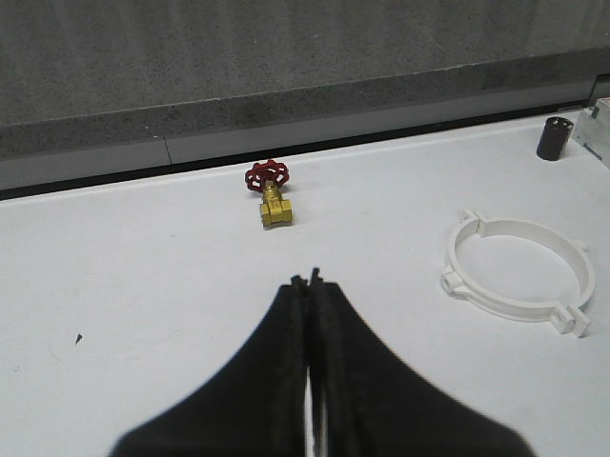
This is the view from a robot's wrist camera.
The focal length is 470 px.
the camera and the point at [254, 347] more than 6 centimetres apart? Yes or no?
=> Yes
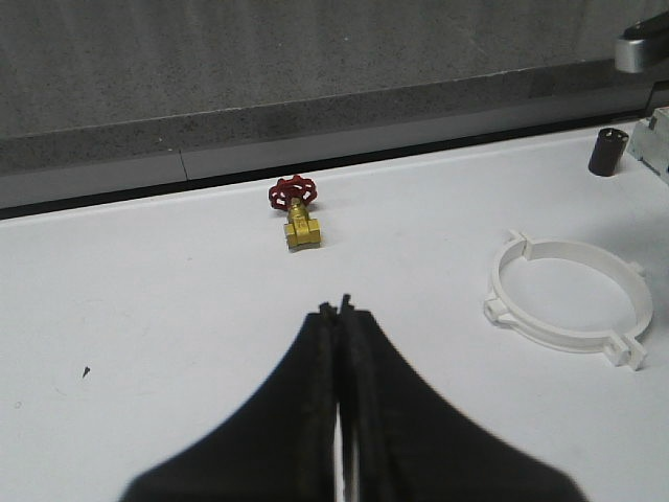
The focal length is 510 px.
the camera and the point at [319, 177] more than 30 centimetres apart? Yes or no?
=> Yes
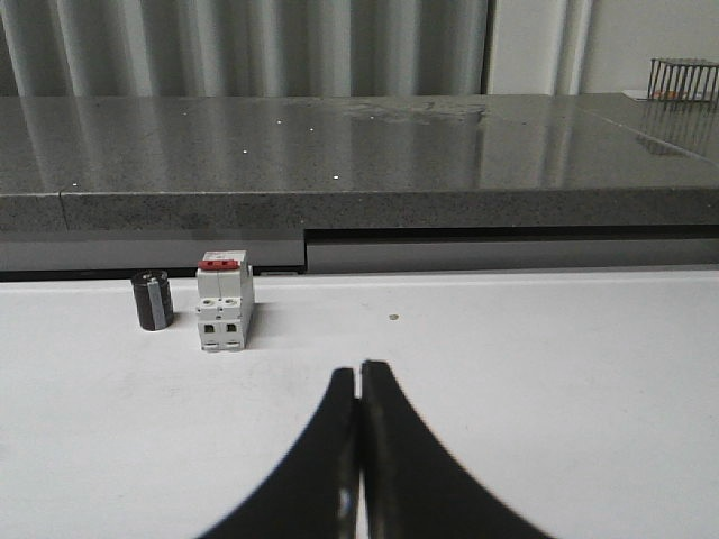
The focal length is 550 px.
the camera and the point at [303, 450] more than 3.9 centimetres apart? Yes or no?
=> Yes
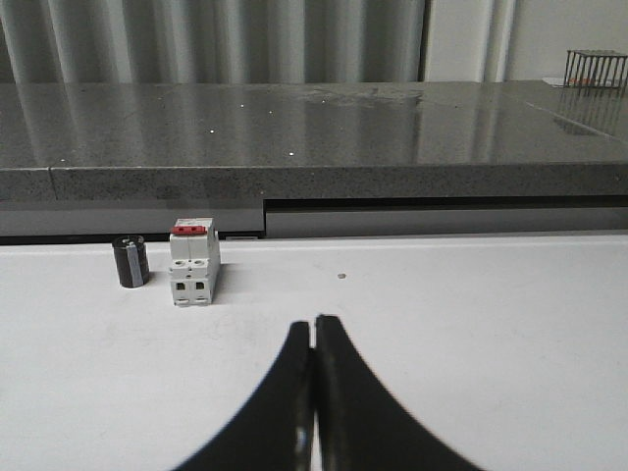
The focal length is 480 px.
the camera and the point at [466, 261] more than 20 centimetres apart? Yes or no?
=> Yes
